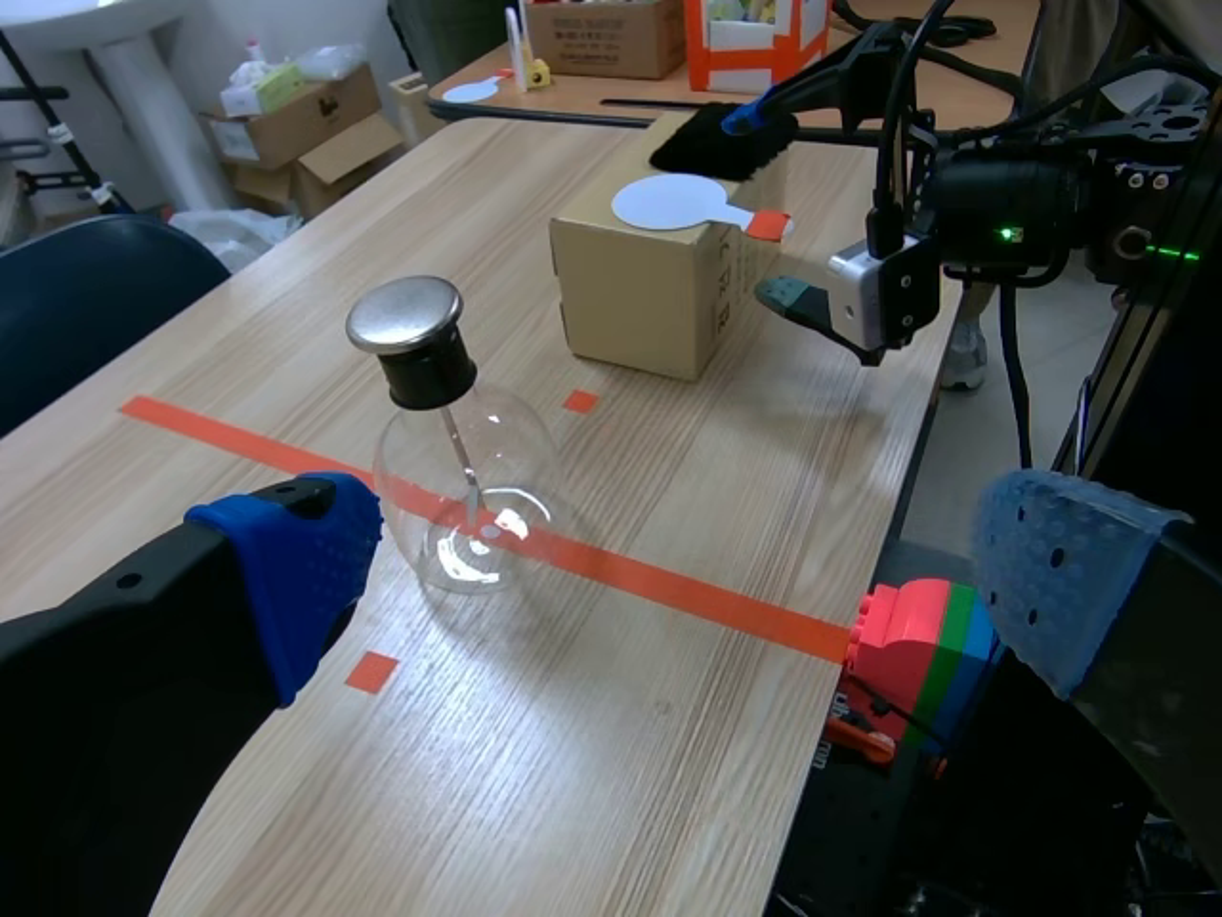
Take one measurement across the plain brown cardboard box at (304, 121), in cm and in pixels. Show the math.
True size ≈ 48.7 cm
Edge pixels: (216, 149), (376, 99)
Apparent size = √((376 - 216)² + (149 - 99)²) = 168 px
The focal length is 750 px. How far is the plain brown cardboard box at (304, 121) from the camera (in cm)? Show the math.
Depth = focal length × true size / apparent size = 750 × 48.7 / 168 = 217.4 cm
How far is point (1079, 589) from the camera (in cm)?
8.7
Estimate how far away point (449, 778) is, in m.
0.33
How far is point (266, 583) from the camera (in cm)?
8.8
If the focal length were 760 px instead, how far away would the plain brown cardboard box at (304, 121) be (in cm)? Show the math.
Depth = focal length × true size / apparent size = 760 × 48.7 / 168 = 220.3 cm
